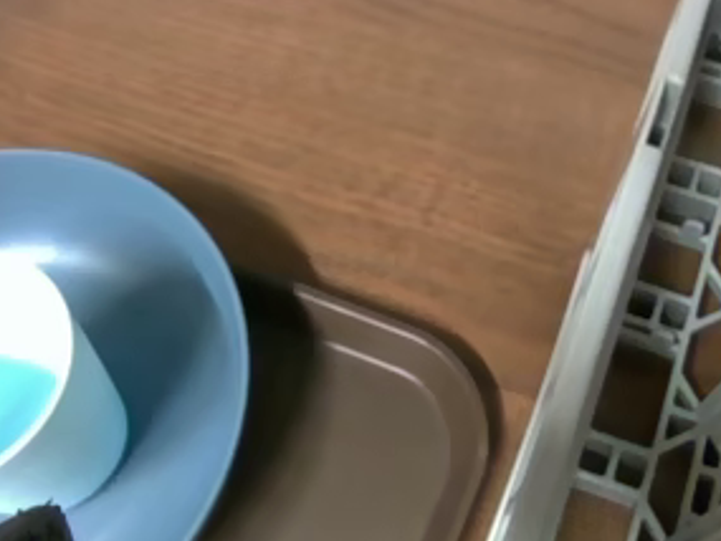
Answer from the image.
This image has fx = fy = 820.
**Verify: pixel (163,367) has smaller depth from the camera than pixel (254,109).**
Yes.

**What's the distance from my viewpoint to the blue plate at (185,322)? In millimeters, please.**
338 millimeters.

**So how far away from us is pixel (433,380) in this picture? In millimeters, please.**
322 millimeters.

**From the camera, how far is pixel (390,357)? In millimeters, please.**
329 millimeters.

